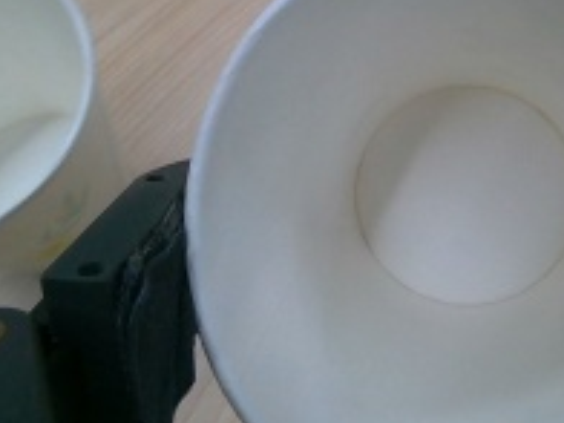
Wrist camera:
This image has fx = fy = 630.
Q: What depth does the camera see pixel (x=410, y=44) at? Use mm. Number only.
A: 104
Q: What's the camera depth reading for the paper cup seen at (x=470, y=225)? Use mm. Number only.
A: 134
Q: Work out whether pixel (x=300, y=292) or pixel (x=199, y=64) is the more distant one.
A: pixel (x=199, y=64)
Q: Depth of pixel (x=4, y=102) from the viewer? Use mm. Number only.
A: 211
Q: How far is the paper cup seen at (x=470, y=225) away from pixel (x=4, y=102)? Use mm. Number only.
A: 155
